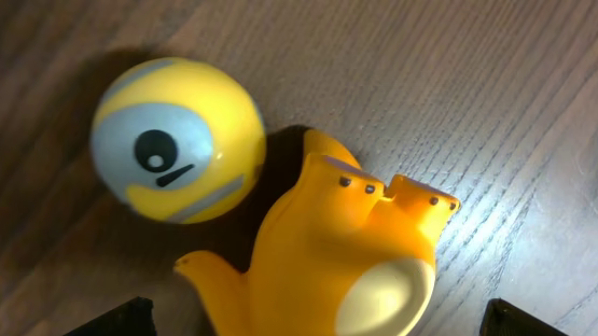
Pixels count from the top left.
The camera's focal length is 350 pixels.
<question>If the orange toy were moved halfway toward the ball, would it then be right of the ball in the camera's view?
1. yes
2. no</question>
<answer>1.</answer>
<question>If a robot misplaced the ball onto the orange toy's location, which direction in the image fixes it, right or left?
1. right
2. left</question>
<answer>2.</answer>
